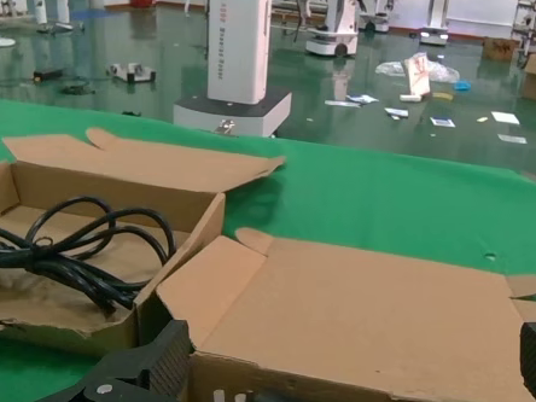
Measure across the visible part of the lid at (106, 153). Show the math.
True size ≈ 31.3 cm
Edge pixels: (6, 138), (258, 177)
Apparent size = √((258 - 6)² + (177 - 138)²) = 255 px
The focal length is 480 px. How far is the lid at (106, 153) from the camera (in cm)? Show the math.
Distance = focal length · true size / apparent size = 480 · 31.3 / 255 = 58.9 cm
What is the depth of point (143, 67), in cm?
411.9
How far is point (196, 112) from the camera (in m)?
2.463
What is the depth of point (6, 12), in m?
5.264
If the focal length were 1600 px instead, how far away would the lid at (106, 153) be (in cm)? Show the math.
Distance = focal length · true size / apparent size = 1600 · 31.3 / 255 = 196.4 cm
